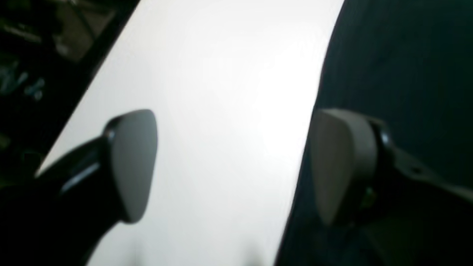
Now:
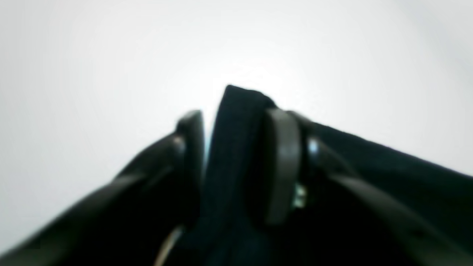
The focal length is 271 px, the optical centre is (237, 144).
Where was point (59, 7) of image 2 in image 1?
out of view
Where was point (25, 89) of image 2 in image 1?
out of view
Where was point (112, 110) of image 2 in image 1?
out of view
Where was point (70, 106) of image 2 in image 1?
out of view
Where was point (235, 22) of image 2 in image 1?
out of view
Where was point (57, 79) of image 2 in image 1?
out of view
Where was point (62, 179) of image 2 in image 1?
[278, 10]
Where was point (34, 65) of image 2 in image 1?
out of view
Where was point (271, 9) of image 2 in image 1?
out of view
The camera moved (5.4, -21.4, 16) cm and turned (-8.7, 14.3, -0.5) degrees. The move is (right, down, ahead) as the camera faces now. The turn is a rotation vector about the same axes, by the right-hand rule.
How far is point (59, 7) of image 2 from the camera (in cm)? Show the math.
In image 1: out of view, so can't triangulate
Depth by eye ~ 14.5 cm
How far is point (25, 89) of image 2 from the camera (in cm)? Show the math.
In image 1: out of view, so can't triangulate
Depth by eye ~ 13.3 cm
